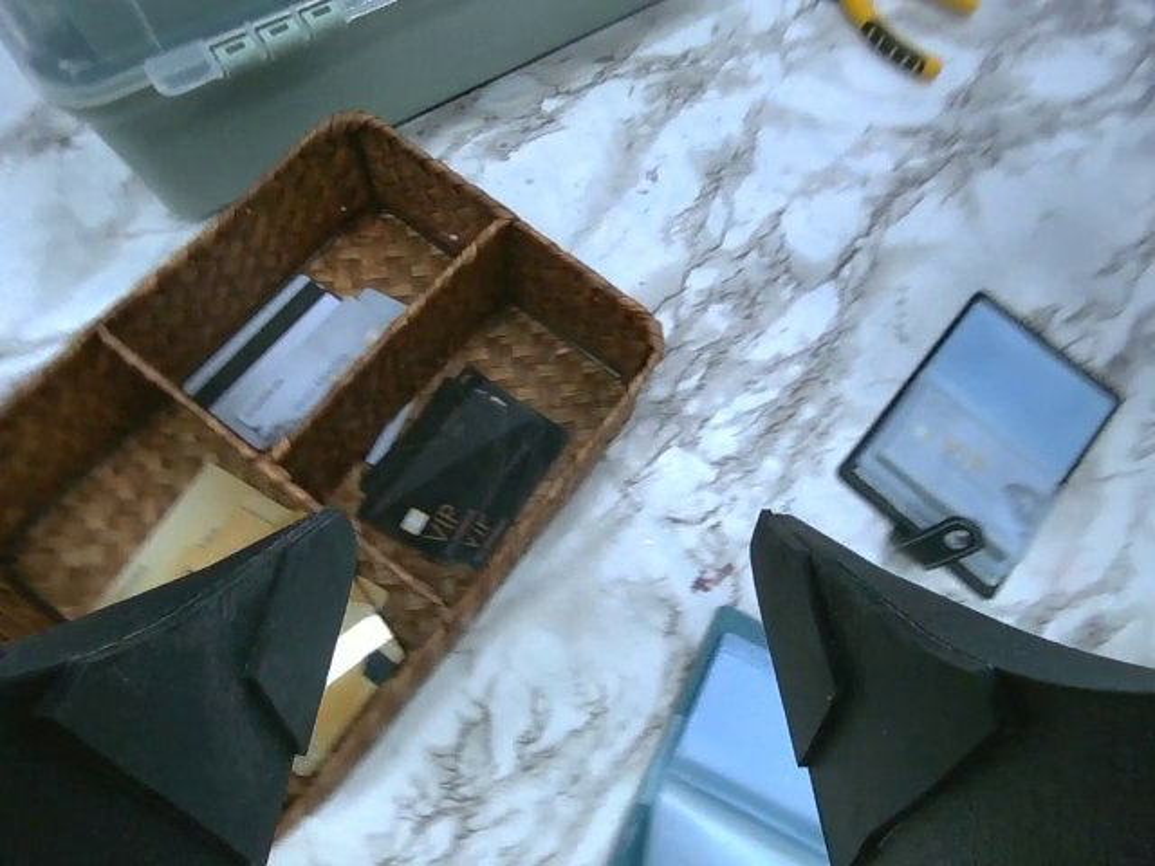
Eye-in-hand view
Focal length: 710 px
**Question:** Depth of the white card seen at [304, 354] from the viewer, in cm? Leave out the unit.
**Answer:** 36.5

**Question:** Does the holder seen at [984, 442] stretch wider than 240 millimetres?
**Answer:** No

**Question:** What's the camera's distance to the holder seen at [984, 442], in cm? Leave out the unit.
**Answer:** 38.8

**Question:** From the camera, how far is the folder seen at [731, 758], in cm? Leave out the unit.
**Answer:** 32.4

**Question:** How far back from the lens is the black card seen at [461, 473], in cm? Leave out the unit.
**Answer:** 35.8

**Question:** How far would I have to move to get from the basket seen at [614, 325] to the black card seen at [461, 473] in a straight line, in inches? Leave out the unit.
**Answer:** 4.2

